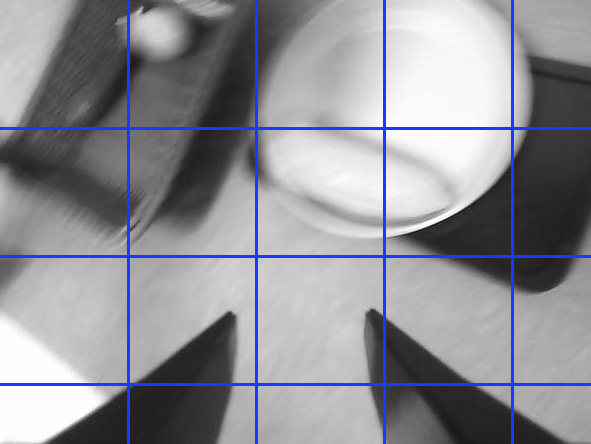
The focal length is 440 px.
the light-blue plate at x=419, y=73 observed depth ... 34.6 centimetres
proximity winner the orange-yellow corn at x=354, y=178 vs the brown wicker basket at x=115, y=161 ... the orange-yellow corn
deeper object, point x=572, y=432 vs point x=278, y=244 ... point x=278, y=244
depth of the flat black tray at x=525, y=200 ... 30.9 centimetres
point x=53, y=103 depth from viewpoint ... 44.2 centimetres
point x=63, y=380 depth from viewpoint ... 44.2 centimetres
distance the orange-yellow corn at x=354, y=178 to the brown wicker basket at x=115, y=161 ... 26.2 centimetres
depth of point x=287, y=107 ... 38.1 centimetres
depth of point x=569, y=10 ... 31.7 centimetres
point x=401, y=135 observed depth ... 34.8 centimetres
